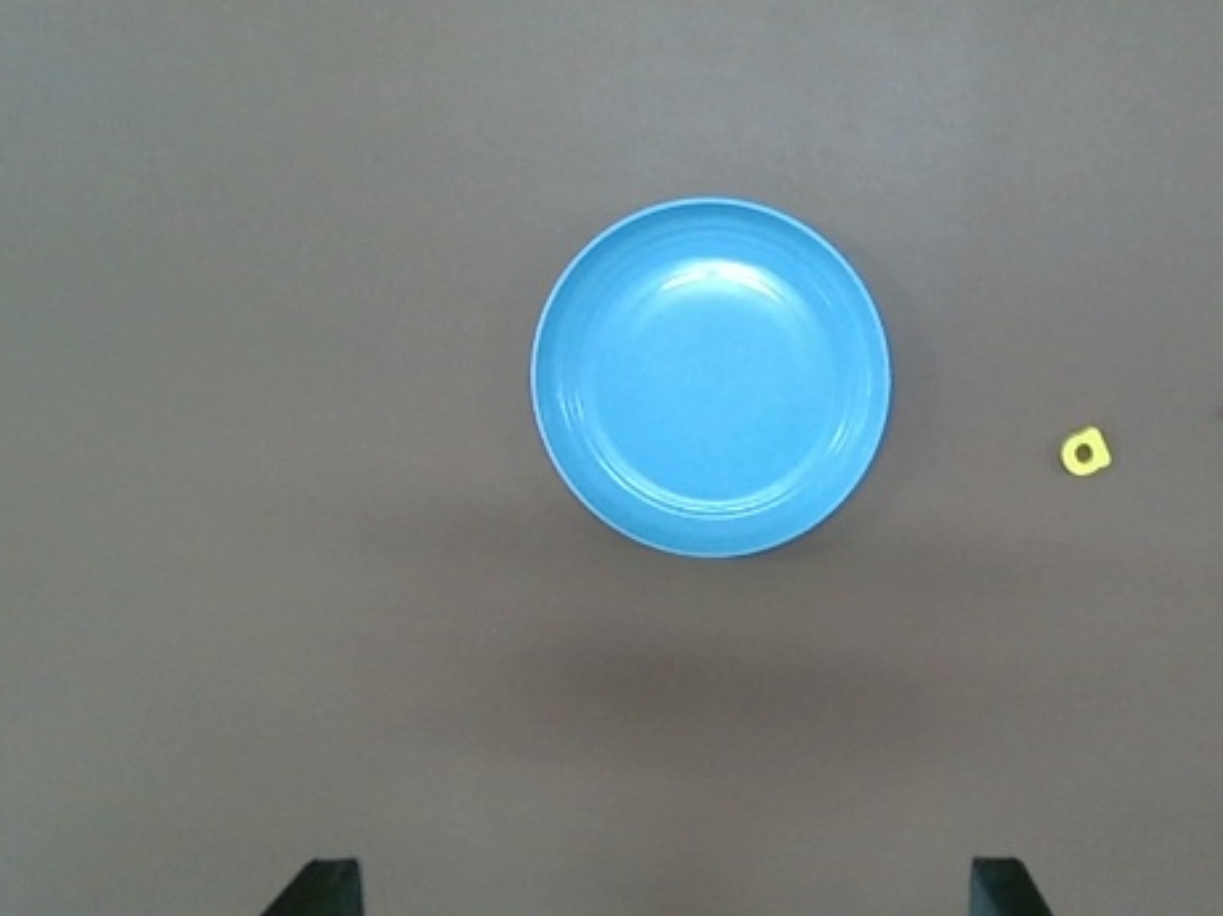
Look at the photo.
**Question:** Tell me if the blue plate at (712, 367) would slide into a 5 inches opening without touching the sides. Reply YES or NO.
**Answer:** NO.

**Question:** What's the depth to the blue plate at (712, 367) in inches?
**Answer:** 23.0

